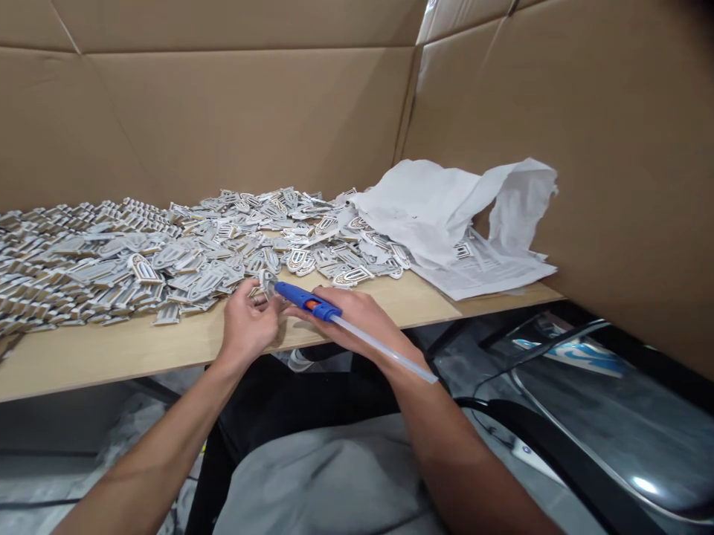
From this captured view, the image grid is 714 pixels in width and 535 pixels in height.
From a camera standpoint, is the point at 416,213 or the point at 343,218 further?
the point at 343,218

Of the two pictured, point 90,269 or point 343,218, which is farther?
point 343,218

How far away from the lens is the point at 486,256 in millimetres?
549

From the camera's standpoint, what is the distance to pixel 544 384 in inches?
47.19

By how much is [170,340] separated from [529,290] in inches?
22.05

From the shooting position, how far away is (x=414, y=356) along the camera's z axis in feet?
0.901

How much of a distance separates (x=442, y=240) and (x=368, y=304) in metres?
0.243

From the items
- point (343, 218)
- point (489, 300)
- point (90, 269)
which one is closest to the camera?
point (90, 269)

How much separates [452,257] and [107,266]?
57.3cm

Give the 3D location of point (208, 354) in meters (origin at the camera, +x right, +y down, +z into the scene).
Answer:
(-0.194, 0.154, 0.270)

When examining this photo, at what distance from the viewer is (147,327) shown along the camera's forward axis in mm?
276

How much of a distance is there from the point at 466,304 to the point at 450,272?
0.306 feet

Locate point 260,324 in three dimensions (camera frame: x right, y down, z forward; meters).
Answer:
(-0.114, 0.090, 0.259)

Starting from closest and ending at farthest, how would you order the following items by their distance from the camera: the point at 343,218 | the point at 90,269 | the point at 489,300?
the point at 90,269 → the point at 489,300 → the point at 343,218

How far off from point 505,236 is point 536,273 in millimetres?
96

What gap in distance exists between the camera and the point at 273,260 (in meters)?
0.441

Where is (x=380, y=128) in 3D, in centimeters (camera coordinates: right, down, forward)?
(5.6, -53.3, 72.9)

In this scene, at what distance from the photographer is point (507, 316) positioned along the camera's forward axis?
131.0 cm

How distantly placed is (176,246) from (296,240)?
9.41 inches

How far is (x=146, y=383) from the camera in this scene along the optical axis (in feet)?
1.600

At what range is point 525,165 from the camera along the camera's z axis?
43.6 cm

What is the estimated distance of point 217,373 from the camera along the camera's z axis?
216mm
